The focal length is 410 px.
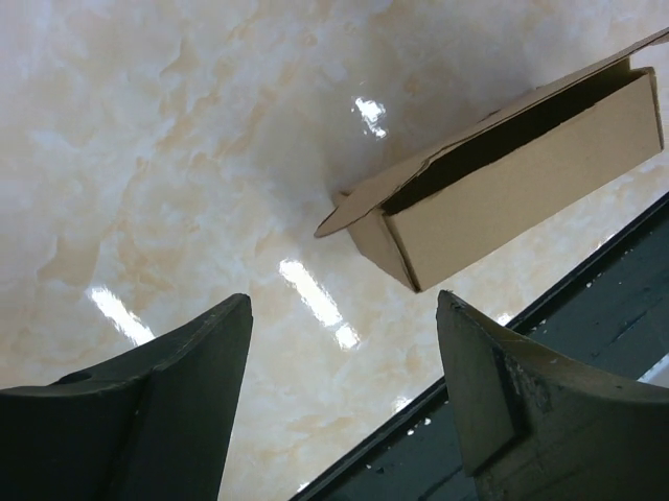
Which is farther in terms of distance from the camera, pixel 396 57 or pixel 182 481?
pixel 396 57

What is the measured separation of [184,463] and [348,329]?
230 mm

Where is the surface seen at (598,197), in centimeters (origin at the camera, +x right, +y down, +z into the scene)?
(22.2, -4.6, 34.8)

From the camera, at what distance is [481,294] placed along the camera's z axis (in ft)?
1.105

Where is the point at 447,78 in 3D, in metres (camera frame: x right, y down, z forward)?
(0.080, -0.128, 0.300)

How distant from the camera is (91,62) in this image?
24.7cm

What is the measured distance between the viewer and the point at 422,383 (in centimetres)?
33.8

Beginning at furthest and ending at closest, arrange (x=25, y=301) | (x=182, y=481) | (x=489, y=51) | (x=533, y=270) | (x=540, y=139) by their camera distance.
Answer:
(x=533, y=270)
(x=489, y=51)
(x=25, y=301)
(x=540, y=139)
(x=182, y=481)

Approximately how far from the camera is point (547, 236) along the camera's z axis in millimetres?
342

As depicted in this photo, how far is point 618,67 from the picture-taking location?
0.768 ft

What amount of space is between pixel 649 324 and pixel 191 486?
0.429m

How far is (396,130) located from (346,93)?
0.045 meters

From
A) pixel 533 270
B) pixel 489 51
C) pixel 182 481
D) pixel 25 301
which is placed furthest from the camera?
pixel 533 270

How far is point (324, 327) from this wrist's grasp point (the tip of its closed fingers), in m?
0.165

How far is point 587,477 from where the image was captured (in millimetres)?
61

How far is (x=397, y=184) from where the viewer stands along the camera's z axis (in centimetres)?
20.3

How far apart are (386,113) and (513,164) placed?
0.366 feet

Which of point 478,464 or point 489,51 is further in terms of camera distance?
point 489,51

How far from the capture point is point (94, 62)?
0.247 meters

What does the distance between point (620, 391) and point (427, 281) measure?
156mm

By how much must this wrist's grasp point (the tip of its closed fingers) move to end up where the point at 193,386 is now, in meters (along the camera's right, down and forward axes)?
(-0.035, 0.012, -0.055)

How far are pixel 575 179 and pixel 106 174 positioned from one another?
28.5 cm

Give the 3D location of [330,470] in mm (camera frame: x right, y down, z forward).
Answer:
(-7, 180, 332)

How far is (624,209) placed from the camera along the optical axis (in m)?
0.356

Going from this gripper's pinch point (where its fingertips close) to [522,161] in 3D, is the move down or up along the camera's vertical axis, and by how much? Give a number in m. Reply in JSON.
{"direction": "up", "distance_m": 0.067}

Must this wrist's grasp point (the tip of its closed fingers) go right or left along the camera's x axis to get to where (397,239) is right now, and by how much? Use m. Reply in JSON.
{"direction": "right", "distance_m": 0.028}
